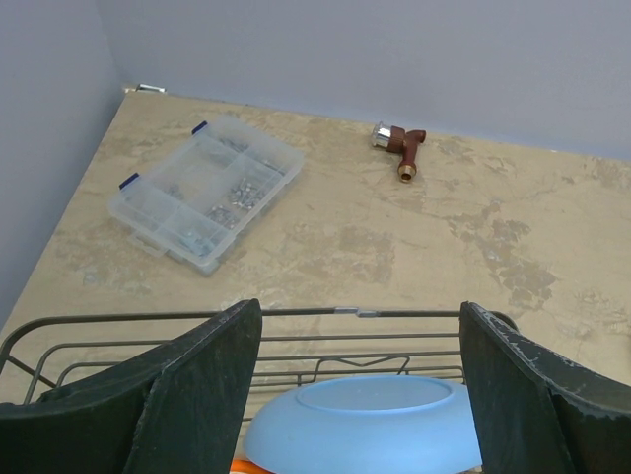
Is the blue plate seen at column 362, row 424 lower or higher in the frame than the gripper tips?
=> lower
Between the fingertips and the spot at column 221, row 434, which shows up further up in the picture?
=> the fingertips
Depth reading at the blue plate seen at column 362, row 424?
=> approx. 0.257m
